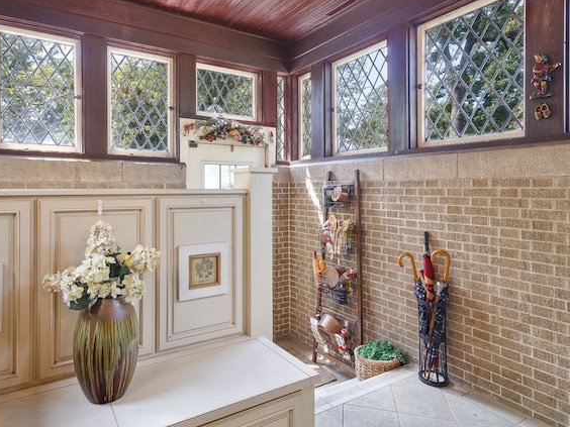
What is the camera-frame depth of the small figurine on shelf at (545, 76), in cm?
211.9
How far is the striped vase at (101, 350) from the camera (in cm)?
126.9
